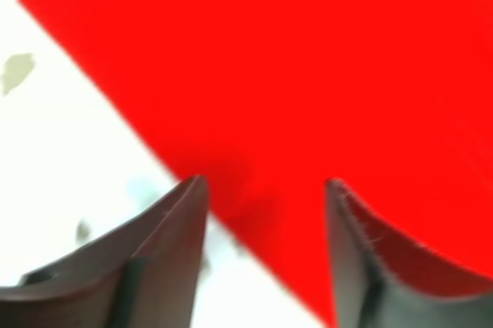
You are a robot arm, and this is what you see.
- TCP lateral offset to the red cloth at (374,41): 4.6 cm right
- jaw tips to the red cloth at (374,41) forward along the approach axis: 7.4 cm
